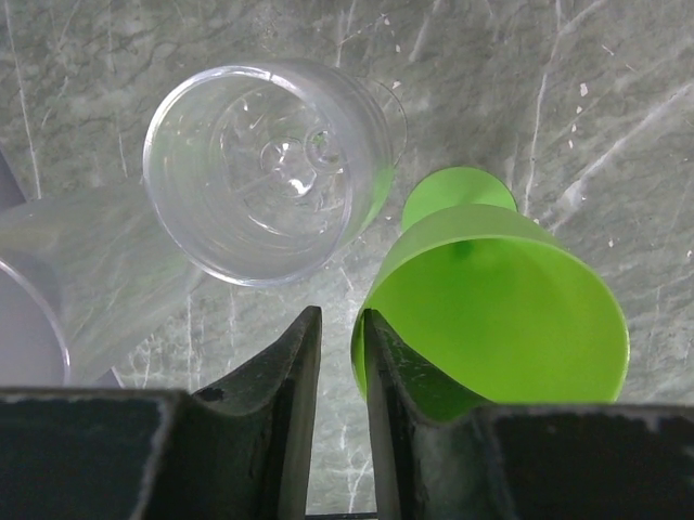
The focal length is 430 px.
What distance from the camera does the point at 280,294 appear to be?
12.86 inches

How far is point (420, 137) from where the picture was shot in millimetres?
268

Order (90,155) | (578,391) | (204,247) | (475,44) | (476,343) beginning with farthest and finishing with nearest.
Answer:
(90,155), (475,44), (476,343), (578,391), (204,247)

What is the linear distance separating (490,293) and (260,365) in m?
0.125

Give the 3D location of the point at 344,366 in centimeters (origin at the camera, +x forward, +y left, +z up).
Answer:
(34.0, 0.1, -8.3)

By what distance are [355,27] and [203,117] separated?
177mm

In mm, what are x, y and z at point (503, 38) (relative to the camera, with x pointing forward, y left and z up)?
(241, -90, 129)

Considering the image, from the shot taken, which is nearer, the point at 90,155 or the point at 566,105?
the point at 566,105

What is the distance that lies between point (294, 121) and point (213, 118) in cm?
17.0

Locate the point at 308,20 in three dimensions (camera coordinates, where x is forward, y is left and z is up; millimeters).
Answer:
(255, 23, 147)

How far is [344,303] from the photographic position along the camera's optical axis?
0.320m

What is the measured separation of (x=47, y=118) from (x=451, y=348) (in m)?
0.324

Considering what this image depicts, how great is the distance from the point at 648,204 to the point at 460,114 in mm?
129

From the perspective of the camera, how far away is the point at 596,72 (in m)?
0.239

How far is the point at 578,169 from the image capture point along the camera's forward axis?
0.259 meters

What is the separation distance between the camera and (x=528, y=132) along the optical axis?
0.256 metres

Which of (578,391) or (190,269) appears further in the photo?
(190,269)

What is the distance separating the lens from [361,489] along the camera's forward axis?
0.386 metres

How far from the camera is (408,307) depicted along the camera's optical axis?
0.641 ft

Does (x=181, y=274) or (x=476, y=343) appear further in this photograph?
(x=181, y=274)

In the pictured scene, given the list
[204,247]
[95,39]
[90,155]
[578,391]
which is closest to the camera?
[204,247]

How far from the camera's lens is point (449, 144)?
26.7 centimetres

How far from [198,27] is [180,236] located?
210 mm
